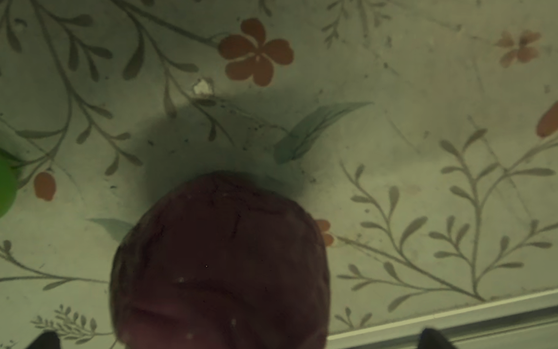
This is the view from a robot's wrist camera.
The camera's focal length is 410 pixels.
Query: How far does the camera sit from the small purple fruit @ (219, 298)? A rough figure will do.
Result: about 0.09 m
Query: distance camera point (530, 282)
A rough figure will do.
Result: about 0.17 m
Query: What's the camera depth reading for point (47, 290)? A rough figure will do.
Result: about 0.16 m
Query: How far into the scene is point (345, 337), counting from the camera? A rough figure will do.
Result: about 0.18 m
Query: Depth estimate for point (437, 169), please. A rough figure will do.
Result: about 0.13 m
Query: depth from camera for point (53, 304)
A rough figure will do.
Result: about 0.16 m
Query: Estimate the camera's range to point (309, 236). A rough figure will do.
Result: about 0.11 m
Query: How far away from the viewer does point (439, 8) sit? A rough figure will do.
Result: about 0.11 m
